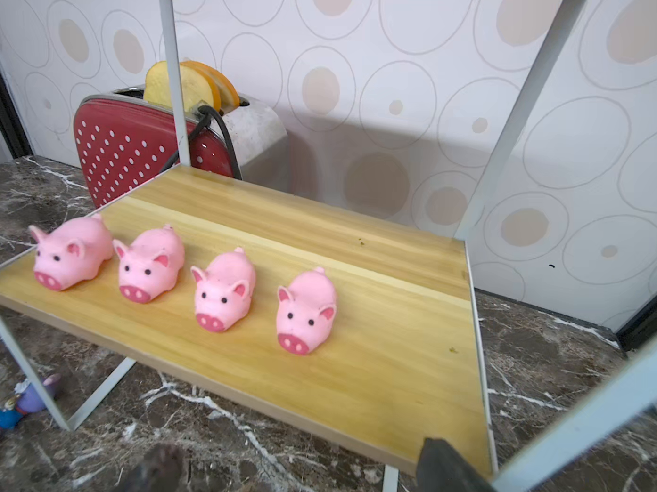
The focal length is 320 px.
Query: If the pink pig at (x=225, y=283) is pushed straight away from the red polka-dot toaster, which way does the pink pig slide in the image, left or right?
Result: right
Query: Moving the center of a region of interest from the pink pig over to the red polka-dot toaster, is the horizontal move to the right or left?
Result: left
Query: Would a student be correct in claiming the camera is closer to the red polka-dot toaster than to the pink pig?
Result: no
Query: Towing the pink pig and the red polka-dot toaster away from the lens together, is the red polka-dot toaster the trailing one?
Result: no
